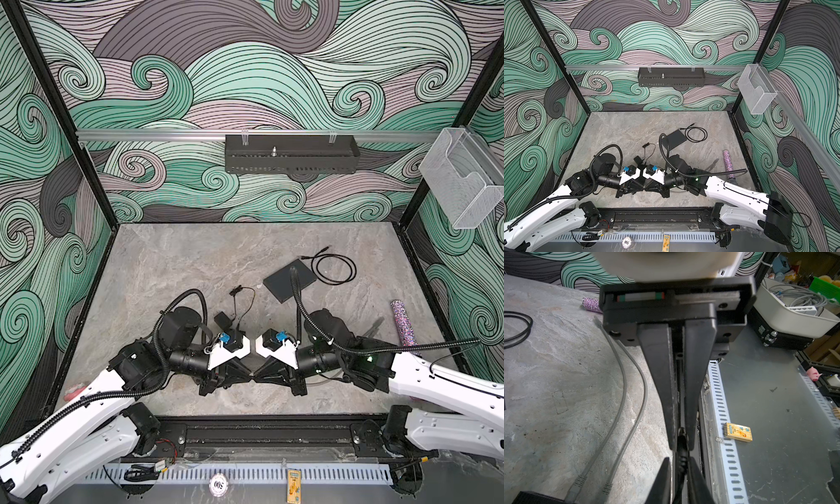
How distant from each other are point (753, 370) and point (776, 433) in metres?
0.200

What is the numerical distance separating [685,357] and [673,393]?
0.88 inches

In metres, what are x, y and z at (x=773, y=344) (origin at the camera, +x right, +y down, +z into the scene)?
(0.416, -0.128, 0.565)

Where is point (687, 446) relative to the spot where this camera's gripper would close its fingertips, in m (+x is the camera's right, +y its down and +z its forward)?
(0.007, -0.009, 0.003)

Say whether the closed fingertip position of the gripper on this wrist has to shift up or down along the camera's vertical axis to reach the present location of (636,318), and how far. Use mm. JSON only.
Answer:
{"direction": "up", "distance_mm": 86}

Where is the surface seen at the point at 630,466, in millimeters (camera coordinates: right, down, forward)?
(-74, 152, 259)

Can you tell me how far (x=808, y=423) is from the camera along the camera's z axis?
1.258 feet

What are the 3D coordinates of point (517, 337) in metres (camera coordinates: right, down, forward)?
(-0.395, -0.098, 0.382)

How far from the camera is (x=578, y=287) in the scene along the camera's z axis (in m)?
0.646

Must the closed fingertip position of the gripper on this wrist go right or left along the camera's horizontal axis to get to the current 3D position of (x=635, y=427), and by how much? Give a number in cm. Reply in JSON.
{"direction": "left", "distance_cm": 7.6}

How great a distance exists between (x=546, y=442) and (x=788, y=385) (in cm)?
66.0

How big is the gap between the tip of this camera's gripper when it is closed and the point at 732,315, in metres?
0.105

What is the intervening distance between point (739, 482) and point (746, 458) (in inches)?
2.00

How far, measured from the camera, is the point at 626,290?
92 mm

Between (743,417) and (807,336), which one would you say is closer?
(743,417)

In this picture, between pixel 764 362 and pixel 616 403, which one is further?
pixel 764 362

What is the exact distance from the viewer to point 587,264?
58.7cm

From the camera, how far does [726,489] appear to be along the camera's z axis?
258 mm

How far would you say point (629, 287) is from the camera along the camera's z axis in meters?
0.091

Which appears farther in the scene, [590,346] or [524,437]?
[590,346]

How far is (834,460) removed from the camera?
330mm

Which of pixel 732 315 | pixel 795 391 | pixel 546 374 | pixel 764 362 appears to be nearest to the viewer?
pixel 732 315

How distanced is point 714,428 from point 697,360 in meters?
0.283

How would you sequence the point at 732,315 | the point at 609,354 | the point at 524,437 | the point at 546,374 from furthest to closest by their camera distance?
the point at 609,354, the point at 546,374, the point at 524,437, the point at 732,315

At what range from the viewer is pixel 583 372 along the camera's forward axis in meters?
0.362

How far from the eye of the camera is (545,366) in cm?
35.4

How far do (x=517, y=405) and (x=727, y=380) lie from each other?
0.497 m
